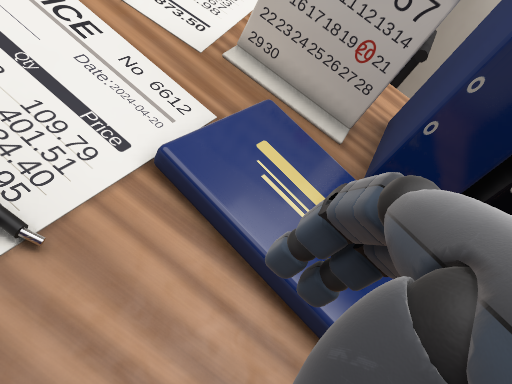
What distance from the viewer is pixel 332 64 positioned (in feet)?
2.286

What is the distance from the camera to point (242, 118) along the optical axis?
1.907 feet

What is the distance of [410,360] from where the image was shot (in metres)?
0.064

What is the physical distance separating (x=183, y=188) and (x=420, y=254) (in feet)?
1.372

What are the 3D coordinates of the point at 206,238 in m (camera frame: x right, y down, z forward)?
(-0.057, 0.053, 0.474)

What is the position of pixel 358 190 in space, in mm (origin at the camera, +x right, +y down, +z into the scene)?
(33, 0, 134)

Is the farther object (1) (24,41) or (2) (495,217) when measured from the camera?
(1) (24,41)

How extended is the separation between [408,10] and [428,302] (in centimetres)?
63.9

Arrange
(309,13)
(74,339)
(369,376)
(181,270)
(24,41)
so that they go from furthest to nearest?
1. (309,13)
2. (24,41)
3. (181,270)
4. (74,339)
5. (369,376)

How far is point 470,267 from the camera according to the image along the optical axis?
0.236 feet

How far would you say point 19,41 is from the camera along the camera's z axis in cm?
52.6

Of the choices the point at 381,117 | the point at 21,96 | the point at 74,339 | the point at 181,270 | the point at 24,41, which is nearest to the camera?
the point at 74,339

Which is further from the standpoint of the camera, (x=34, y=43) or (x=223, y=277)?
(x=34, y=43)

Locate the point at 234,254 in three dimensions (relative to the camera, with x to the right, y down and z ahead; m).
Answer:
(-0.025, 0.072, 0.478)

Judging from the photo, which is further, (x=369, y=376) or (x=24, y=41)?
(x=24, y=41)

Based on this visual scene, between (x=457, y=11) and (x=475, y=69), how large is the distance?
166.9 centimetres

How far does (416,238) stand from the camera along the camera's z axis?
0.282 feet

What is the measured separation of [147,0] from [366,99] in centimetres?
41.7

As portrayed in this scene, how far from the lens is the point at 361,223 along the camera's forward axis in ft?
0.417

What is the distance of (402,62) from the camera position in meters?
0.648

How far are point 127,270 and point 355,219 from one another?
1.077 ft

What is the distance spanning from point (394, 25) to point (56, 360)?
61.0 cm

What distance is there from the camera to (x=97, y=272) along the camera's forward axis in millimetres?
394
